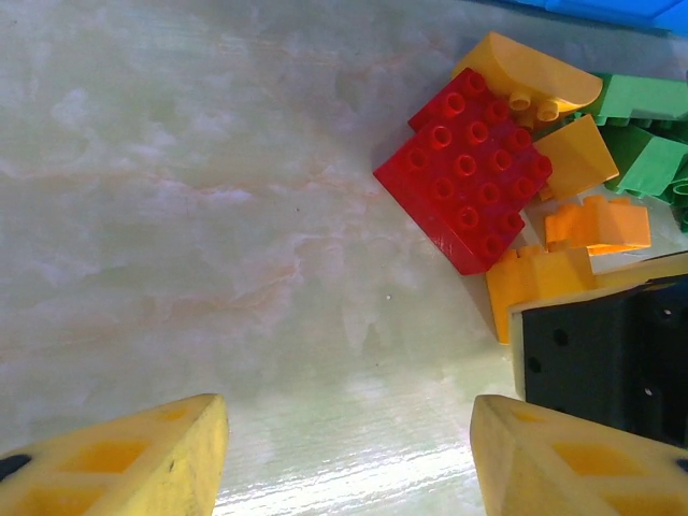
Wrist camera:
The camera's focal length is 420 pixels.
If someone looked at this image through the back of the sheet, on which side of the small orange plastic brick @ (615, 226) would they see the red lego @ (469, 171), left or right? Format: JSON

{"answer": "right"}

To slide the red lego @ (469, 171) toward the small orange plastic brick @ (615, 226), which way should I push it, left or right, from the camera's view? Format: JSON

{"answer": "right"}

